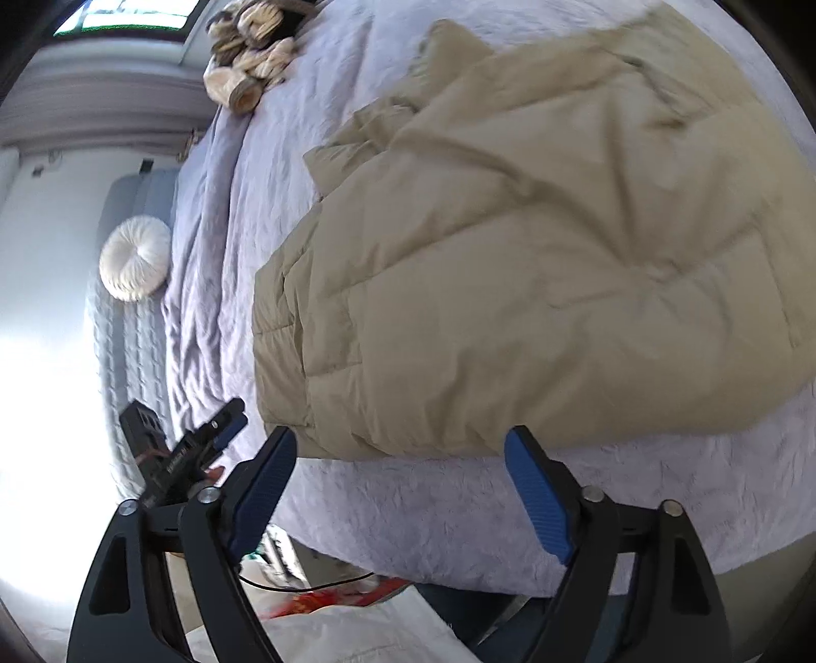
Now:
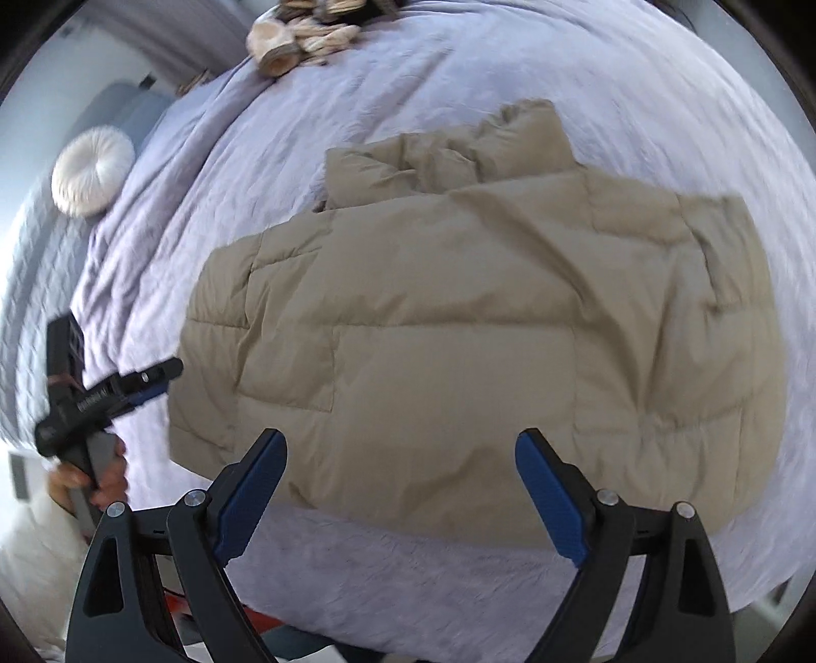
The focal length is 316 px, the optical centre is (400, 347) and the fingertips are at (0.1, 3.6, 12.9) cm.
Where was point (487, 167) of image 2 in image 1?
[420, 105]
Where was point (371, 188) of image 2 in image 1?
[344, 170]
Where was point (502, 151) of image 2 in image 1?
[424, 86]
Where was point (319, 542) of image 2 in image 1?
[404, 487]
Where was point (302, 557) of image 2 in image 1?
[394, 506]
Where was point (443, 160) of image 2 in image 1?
[387, 118]
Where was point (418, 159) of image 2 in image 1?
[367, 128]
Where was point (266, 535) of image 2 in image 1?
[366, 494]
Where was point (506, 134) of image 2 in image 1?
[420, 69]
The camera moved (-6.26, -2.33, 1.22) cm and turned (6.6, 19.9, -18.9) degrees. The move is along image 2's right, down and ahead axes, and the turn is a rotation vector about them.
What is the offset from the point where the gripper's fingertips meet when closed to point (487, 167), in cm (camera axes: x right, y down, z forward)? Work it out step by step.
In image 1: (420, 105)
Lens distortion: too large to triangulate
Estimated depth ≈ 21.6 cm
Right of the camera ≈ 7.0 cm
Down from the camera ≈ -14.5 cm
From the fingertips = (right, down, depth) − fingertips = (7.0, -14.5, 21.6) − (0.1, 3.6, 12.9) = (6.9, -18.1, 8.7) cm
Would closing now pinch that exact spot? no
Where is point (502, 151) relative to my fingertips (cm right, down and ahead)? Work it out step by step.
In image 1: (424, 86)
Lens distortion: too large to triangulate
Estimated depth ≈ 20.6 cm
Right of the camera ≈ 8.2 cm
Down from the camera ≈ -15.6 cm
From the fingertips = (right, down, depth) − fingertips = (8.2, -15.6, 20.6) − (0.1, 3.6, 12.9) = (8.1, -19.2, 7.7) cm
Would closing now pinch that exact spot? no
